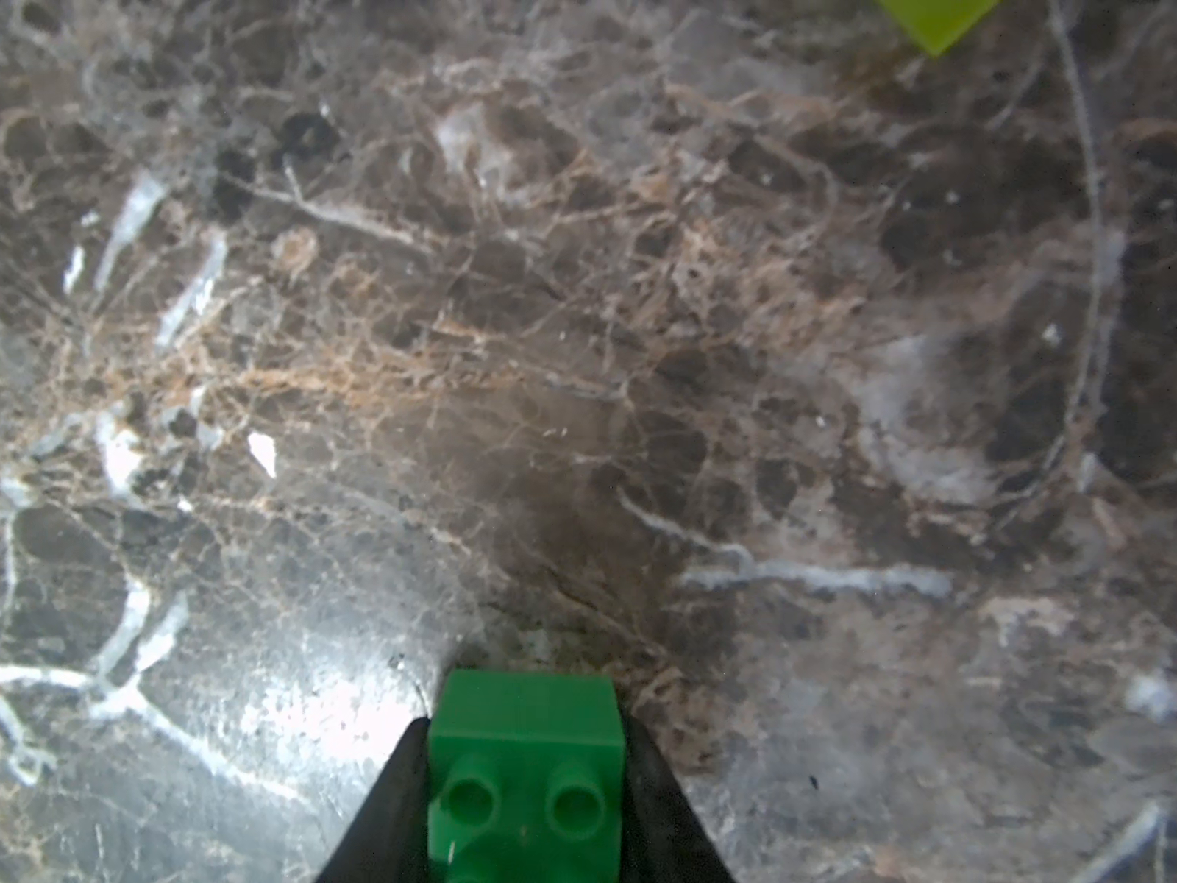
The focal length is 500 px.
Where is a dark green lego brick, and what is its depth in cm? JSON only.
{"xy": [523, 733], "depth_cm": 7.9}
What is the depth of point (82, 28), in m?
0.092
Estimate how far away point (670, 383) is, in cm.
9.0
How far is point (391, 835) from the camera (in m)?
0.065
